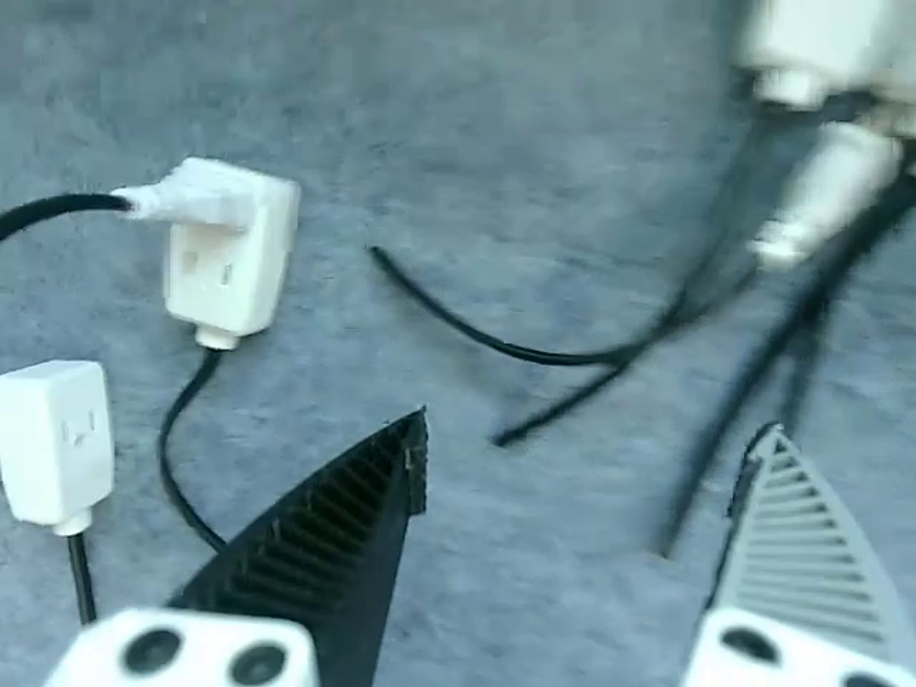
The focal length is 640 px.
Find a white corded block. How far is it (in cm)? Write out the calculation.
Location: (55, 428)
Opposite edges: (57, 361), (57, 533)
Span in pixels = 533 - 361 = 172 px
True span ≈ 6.0 cm
Depth = focal length * true span / span in pixels = 640 * 6.0 / 172 = 22.3 cm
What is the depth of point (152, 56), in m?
0.228
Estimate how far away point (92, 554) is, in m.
0.242
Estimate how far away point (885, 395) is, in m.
0.198
